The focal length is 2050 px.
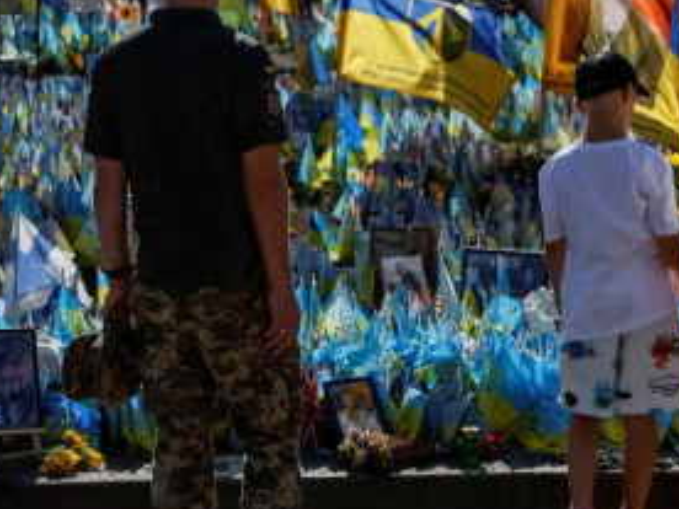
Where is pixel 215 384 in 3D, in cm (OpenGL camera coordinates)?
(-31, -33, -516)

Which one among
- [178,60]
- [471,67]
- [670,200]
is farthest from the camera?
[471,67]

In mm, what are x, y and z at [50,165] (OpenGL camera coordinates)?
(-1534, 469, -10796)

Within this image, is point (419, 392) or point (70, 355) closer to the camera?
point (70, 355)

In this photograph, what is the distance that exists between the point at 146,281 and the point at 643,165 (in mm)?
1604

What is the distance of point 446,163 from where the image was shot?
476 inches

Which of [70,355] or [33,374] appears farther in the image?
[33,374]

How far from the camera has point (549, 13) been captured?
10977mm

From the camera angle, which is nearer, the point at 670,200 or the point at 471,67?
the point at 670,200

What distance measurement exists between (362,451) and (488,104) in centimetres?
556

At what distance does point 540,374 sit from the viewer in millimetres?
6642

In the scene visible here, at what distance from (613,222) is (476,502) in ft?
3.36

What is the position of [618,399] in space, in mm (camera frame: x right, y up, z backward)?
(805, -418, -5981)

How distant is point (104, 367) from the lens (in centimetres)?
513

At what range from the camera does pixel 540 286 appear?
824 cm

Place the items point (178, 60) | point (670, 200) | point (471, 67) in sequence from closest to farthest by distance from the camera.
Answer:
point (178, 60) < point (670, 200) < point (471, 67)

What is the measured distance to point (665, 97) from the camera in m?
10.6

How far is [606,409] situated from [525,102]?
29.0 feet

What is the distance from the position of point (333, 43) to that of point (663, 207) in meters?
11.6

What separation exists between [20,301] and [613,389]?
2.39 meters

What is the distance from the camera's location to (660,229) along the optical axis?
592 cm

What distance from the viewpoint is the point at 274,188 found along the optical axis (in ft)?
16.1

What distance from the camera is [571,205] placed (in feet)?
19.6
